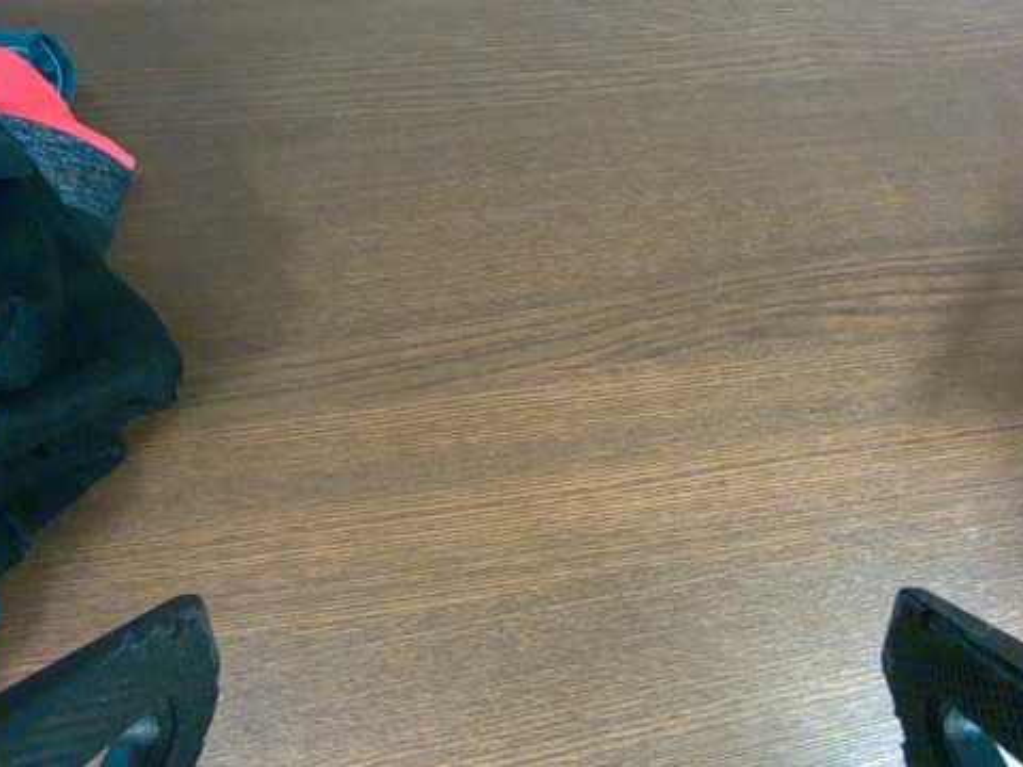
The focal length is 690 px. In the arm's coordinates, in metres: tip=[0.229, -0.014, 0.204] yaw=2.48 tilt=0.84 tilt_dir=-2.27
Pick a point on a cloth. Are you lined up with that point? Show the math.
Cloth: at (26, 358)
Where the gripper would land if lowered vertically: (528, 652)
Offset right in the image: about -0.174 m
Offset up in the image: about 0.089 m
Image right, in the arm's axes = (cos(yaw), sin(yaw)) = (cos(2.48), sin(2.48)) = (-0.789, 0.614)
Image up, in the arm's axes = (-sin(yaw), cos(yaw)) = (-0.614, -0.789)
Move = offset right * image right + offset up * image up = -0.174 * (-0.789, 0.614) + 0.089 * (-0.614, -0.789) = (0.083, -0.177) m
Target = tip + move = (0.229, -0.014) + (0.083, -0.177) = (0.312, -0.191) m
Length of the move = sqrt(0.083^2 + (-0.177)^2) = 0.195 m
Lined up (within 0.02 m)? 0.195 >= 0.02, so no
